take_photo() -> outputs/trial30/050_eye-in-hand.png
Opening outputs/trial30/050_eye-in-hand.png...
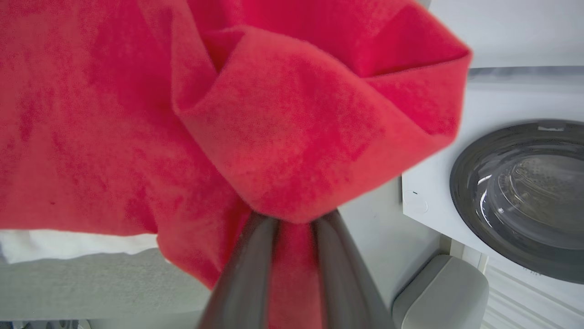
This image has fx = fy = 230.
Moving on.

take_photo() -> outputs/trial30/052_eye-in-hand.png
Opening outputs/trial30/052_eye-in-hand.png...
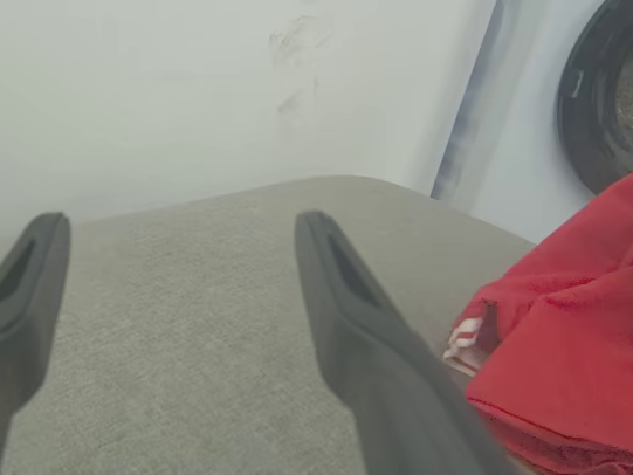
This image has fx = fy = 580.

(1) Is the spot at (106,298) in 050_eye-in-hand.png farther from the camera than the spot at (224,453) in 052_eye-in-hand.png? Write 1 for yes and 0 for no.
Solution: 0
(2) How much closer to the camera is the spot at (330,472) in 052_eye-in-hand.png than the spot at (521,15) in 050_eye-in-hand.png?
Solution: 20.5 centimetres
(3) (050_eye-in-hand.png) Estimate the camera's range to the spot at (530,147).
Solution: approx. 57.4 centimetres
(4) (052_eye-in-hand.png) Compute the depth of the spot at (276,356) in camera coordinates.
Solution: approx. 32.1 centimetres
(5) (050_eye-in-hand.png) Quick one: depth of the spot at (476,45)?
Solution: approx. 60.1 centimetres
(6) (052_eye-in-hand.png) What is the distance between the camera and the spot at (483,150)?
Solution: approx. 114.8 centimetres
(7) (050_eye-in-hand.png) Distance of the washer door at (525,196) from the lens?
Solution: approx. 65.9 centimetres
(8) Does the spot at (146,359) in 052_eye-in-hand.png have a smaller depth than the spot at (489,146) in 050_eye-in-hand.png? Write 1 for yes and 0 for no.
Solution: 1
